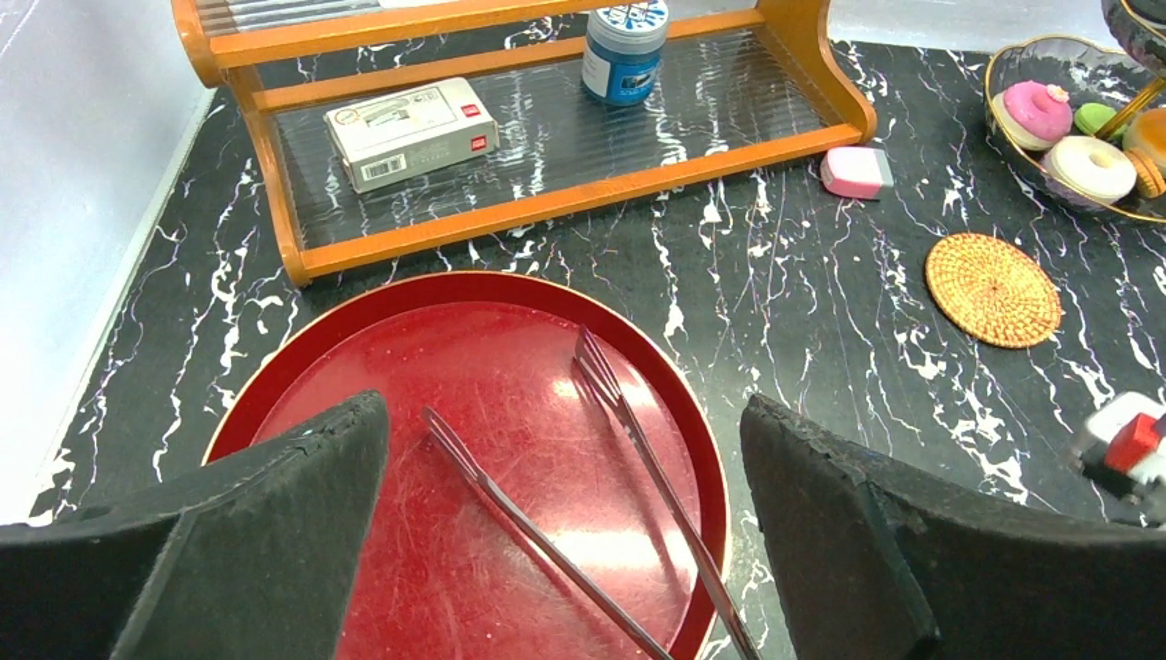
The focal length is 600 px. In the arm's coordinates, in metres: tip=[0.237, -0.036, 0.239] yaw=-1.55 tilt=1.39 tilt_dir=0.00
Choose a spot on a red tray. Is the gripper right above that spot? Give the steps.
Red tray: at (455, 340)
Going straight down, the gripper lands at: (528, 556)
Gap right in the picture ≈ -0.055 m
Gap up in the picture ≈ 0.139 m
Picture right, in the arm's axes = (cos(yaw), sin(yaw)) = (cos(-1.55), sin(-1.55)) = (0.021, -1.000)
Picture up, in the arm's axes = (-sin(yaw), cos(yaw)) = (1.000, 0.021)
Move = gap right × picture right + gap up × picture up = -0.055 × (0.021, -1.000) + 0.139 × (1.000, 0.021) = (0.138, 0.058) m
Target = tip + move = (0.237, -0.036) + (0.138, 0.058) = (0.375, 0.022) m
Length of the move = √(0.138² + 0.058²) = 0.150 m
Lined up (within 0.02 m)? 0.150 ≥ 0.02, so no
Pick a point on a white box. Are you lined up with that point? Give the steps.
White box: at (410, 131)
Going straight down, the gripper lands at: (528, 556)
Gap right in the picture ≈ -0.099 m
Gap up in the picture ≈ 0.283 m
Picture right, in the arm's axes = (cos(yaw), sin(yaw)) = (cos(-1.55), sin(-1.55)) = (0.021, -1.000)
Picture up, in the arm's axes = (-sin(yaw), cos(yaw)) = (1.000, 0.021)
Move = gap right × picture right + gap up × picture up = -0.099 × (0.021, -1.000) + 0.283 × (1.000, 0.021) = (0.281, 0.105) m
Target = tip + move = (0.237, -0.036) + (0.281, 0.105) = (0.518, 0.069) m
Length of the move = √(0.281² + 0.105²) = 0.300 m
Lined up (within 0.02 m)? 0.300 ≥ 0.02, so no
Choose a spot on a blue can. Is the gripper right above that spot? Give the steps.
Blue can: at (629, 26)
Going straight down, the gripper lands at: (528, 556)
Gap right in the picture ≈ 0.059 m
Gap up in the picture ≈ 0.373 m
Picture right, in the arm's axes = (cos(yaw), sin(yaw)) = (cos(-1.55), sin(-1.55)) = (0.021, -1.000)
Picture up, in the arm's axes = (-sin(yaw), cos(yaw)) = (1.000, 0.021)
Move = gap right × picture right + gap up × picture up = 0.059 × (0.021, -1.000) + 0.373 × (1.000, 0.021) = (0.374, -0.051) m
Target = tip + move = (0.237, -0.036) + (0.374, -0.051) = (0.611, -0.087) m
Length of the move = √(0.374² + (-0.051)²) = 0.377 m
Lined up (within 0.02 m)? 0.377 ≥ 0.02, so no
